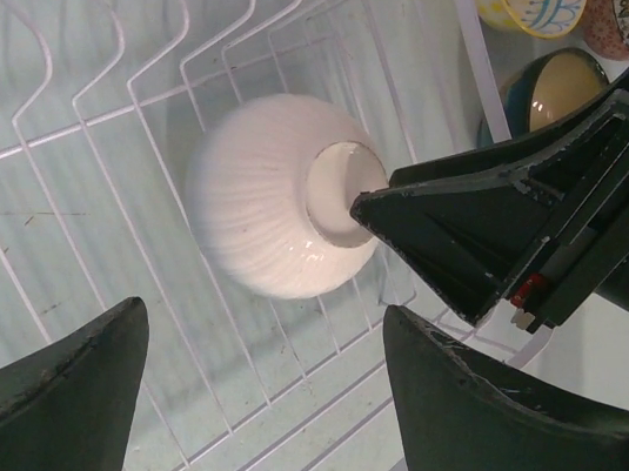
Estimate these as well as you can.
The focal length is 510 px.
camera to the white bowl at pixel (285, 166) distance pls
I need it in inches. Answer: 9.5 inches
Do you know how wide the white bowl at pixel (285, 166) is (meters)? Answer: 0.082 meters
